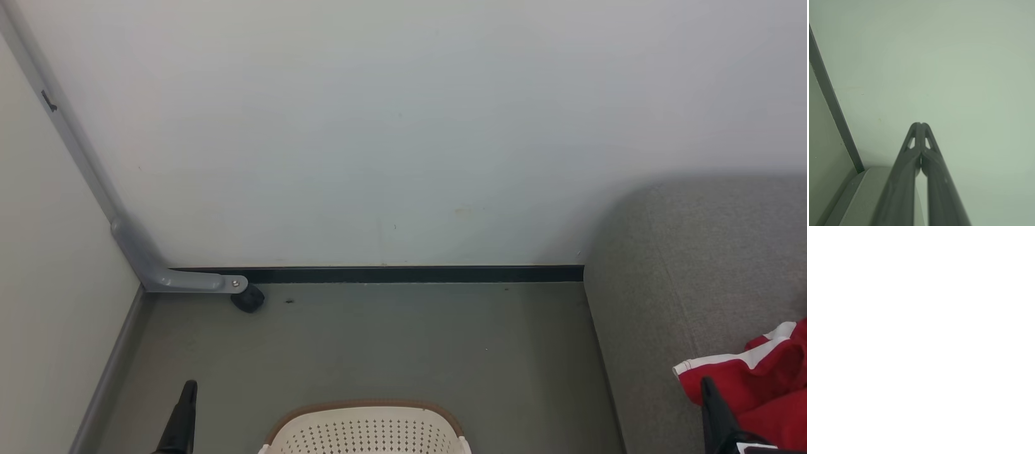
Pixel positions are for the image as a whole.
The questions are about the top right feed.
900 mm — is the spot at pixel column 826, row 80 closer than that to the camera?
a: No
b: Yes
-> b
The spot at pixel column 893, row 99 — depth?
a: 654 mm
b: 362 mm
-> a
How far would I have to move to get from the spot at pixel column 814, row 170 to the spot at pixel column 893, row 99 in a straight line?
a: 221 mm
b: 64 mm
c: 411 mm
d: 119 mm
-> c
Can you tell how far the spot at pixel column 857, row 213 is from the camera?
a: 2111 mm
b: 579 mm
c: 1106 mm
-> b
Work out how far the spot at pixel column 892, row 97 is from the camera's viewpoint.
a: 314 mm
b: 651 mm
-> b
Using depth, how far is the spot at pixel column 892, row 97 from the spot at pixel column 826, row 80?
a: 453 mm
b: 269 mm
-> b
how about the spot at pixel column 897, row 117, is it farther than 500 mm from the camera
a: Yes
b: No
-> a
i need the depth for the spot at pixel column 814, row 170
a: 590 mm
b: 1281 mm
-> a
